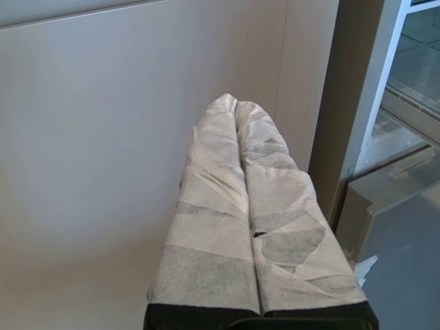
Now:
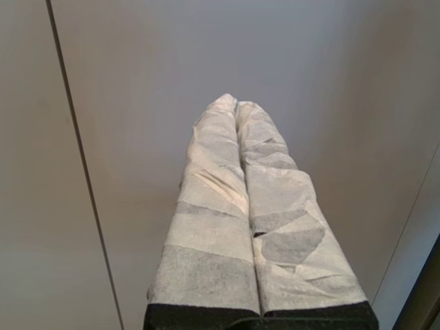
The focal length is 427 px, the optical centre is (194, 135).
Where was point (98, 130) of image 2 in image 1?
out of view
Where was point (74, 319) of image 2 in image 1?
out of view
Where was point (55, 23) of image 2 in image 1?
out of view
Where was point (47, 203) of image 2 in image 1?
out of view
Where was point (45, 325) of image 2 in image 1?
out of view
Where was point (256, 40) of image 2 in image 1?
[12, 120]
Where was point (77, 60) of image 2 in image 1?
out of view
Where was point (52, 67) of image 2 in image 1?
out of view
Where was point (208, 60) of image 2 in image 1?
out of view
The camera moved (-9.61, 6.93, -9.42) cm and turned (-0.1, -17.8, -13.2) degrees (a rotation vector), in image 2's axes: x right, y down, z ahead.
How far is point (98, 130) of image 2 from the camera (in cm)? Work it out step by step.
Same point in image 1: out of view, so can't triangulate
Depth by eye ≈ 51.9 cm
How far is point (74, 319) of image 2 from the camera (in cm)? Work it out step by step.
Same point in image 1: out of view, so can't triangulate
Depth by eye ≈ 80.6 cm
